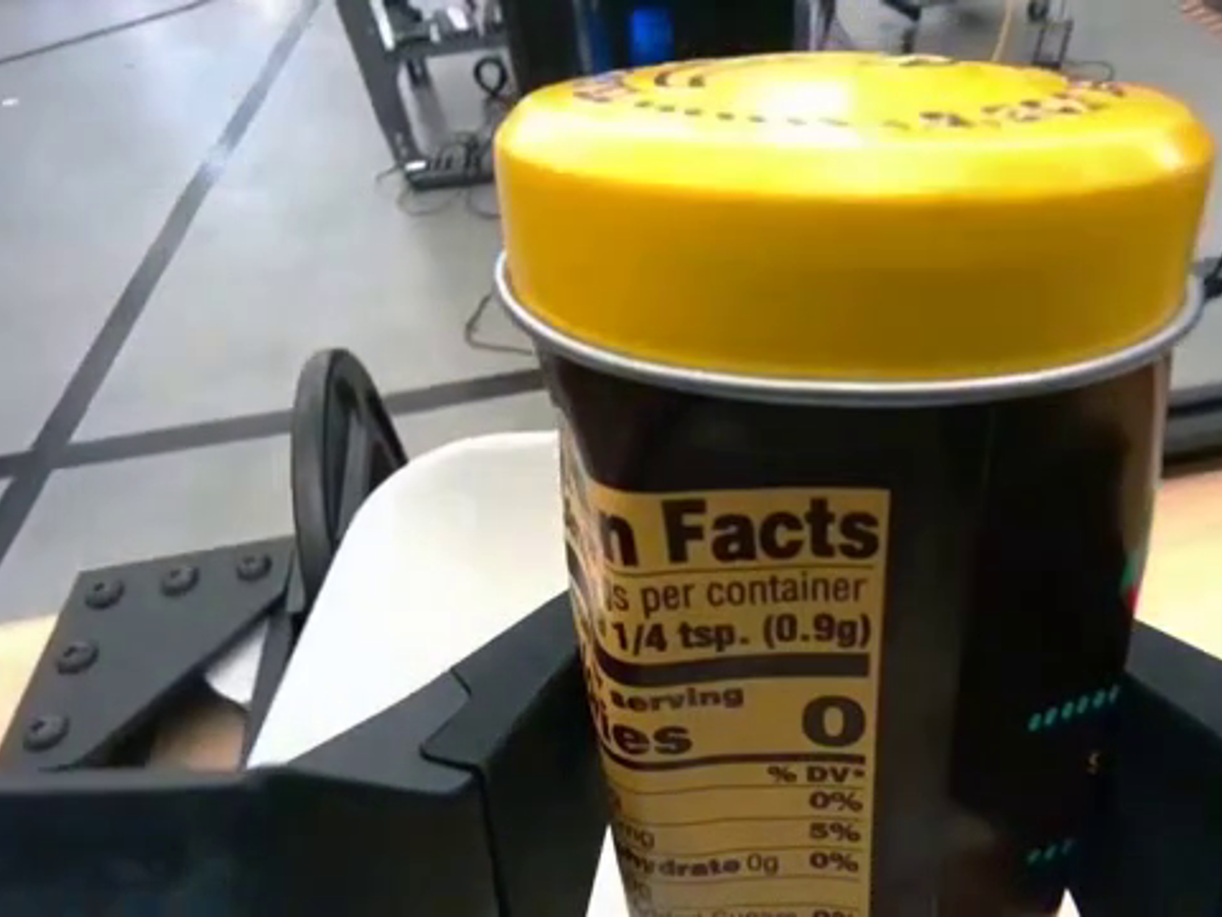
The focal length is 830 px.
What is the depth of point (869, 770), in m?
0.069
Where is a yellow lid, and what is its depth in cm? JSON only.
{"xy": [836, 217], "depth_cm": 4.8}
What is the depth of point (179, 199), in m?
2.317
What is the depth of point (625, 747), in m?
0.071
